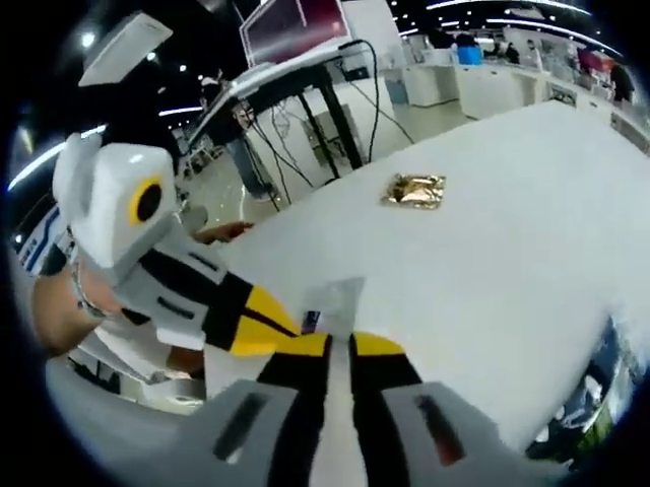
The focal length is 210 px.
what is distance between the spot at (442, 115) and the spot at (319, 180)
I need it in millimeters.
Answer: About 2102 mm.
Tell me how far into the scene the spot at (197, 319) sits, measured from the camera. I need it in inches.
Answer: That's 3.9 in.
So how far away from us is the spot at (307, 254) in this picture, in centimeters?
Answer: The depth is 21.1 cm.
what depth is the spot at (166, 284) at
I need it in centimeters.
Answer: Looks like 9.9 cm.
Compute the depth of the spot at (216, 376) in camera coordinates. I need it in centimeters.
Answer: Roughly 13.9 cm from the viewpoint.
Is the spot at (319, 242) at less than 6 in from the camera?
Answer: no
